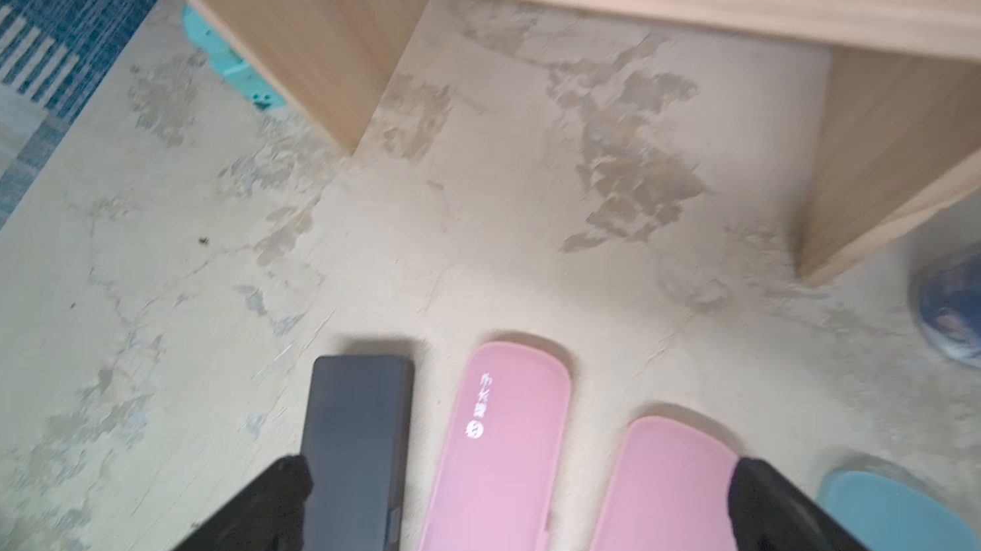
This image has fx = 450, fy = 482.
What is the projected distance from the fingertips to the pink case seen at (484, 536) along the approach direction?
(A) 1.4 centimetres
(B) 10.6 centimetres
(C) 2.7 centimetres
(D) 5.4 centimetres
B

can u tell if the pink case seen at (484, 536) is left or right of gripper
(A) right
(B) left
B

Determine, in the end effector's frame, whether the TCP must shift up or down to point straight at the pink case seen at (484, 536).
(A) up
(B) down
B

